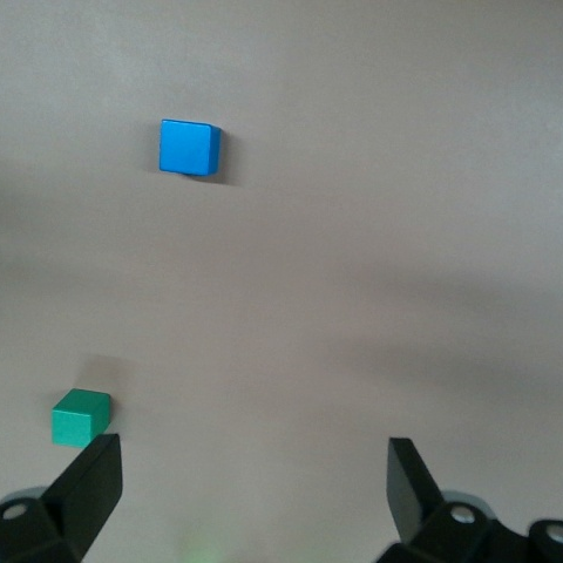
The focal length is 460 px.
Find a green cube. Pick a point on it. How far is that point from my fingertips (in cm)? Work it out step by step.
Where the fingertips would meet: at (259, 448), depth ≈ 16.4 cm
Green cube: at (81, 413), depth ≈ 53.3 cm
Ahead = object depth − fingertip depth = 53.3 − 16.4 = 36.9 cm
Right of the fingertips ≈ -23.4 cm
Down from the fingertips ≈ 9.4 cm
Total distance = √(ahead² + right² + down²) = √(36.9² + (-23.4)² + 9.4²) = 44.7 cm
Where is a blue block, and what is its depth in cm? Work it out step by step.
Position in the image: (190, 146)
Edges: (161, 145), (218, 150)
Size in pixels = √((218 − 161)² + (150 − 145)²) = 57 px
Actual size ≈ 5.6 cm
Depth = focal length × actual size ÷ size in pixels = 460 × 5.6 ÷ 57 = 45.2 cm
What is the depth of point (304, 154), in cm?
48.4
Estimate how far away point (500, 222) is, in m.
0.495
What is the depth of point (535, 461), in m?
0.576
